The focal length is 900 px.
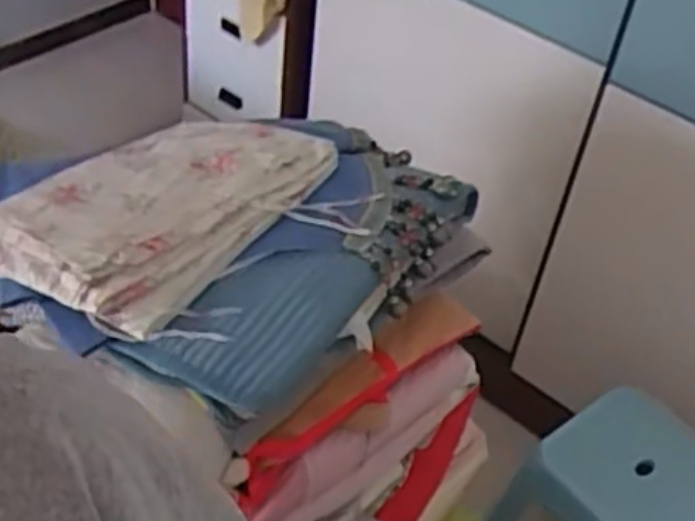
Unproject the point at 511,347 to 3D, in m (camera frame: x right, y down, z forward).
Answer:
(0.377, 0.200, 2.075)

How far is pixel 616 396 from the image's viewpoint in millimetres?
1508

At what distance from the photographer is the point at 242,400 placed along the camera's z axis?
0.853 meters

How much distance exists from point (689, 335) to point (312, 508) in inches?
42.58

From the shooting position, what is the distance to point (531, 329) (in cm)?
202.6

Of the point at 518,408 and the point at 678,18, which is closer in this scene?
the point at 678,18

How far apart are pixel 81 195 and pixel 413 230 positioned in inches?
14.69

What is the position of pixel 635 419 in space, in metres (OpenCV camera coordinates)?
(0.475, 0.263, 1.490)

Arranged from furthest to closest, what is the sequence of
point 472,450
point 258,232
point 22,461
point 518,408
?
point 518,408 → point 472,450 → point 258,232 → point 22,461

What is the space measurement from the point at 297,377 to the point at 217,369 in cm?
8.3

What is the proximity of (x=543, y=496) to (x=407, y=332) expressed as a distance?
63.8cm

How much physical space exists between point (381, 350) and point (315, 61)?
5.064ft

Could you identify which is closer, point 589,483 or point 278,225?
point 278,225

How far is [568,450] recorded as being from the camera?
1.518 m

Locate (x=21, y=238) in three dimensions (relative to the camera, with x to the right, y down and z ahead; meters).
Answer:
(-0.334, -0.023, 0.916)

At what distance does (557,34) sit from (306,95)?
3.257 ft

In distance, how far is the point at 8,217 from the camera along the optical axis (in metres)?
0.937

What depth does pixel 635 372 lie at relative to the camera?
1.868 meters

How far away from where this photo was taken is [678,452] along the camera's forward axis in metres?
1.447

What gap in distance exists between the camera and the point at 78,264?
864 millimetres

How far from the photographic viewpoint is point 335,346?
0.922 meters

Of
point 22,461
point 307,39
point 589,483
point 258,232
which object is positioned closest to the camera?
point 22,461

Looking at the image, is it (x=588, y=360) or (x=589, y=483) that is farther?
(x=588, y=360)
